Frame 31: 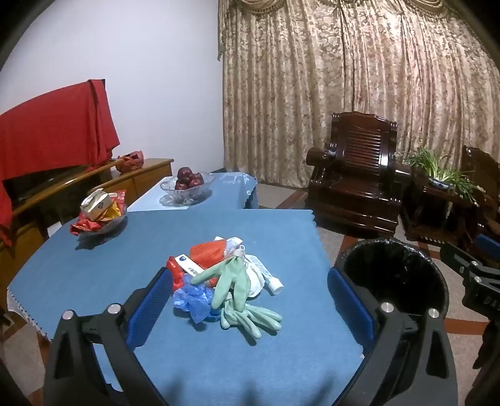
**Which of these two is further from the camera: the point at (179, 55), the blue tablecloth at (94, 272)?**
The point at (179, 55).

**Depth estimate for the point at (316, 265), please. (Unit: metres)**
Around 0.47 m.

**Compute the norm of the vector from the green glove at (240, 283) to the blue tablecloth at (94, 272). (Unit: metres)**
Around 0.47 m.

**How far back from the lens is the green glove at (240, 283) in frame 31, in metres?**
Around 0.36 m.

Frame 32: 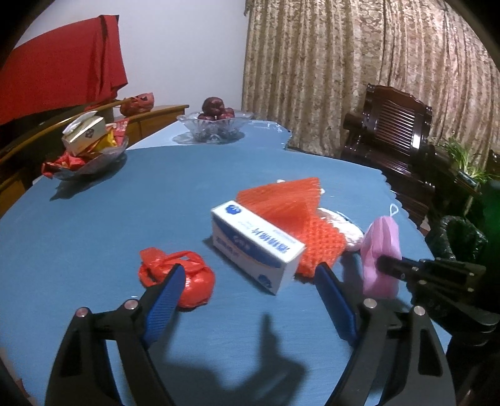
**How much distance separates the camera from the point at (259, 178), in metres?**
Around 0.39 m.

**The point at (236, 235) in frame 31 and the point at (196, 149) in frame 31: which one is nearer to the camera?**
The point at (236, 235) in frame 31.

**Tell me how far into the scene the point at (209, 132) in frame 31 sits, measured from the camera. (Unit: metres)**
Around 2.43 m.

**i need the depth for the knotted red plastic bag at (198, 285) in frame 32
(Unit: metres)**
Around 0.16 m.

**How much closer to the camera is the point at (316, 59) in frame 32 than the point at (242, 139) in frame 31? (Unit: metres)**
1.01 m.

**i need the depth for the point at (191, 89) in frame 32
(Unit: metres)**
Around 1.62 m.

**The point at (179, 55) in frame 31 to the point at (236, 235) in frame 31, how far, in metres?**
Around 2.34 m.

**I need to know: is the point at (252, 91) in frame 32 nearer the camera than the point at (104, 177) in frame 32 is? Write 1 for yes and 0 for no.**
0

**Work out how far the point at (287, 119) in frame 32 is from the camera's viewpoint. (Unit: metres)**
Around 2.09 m.

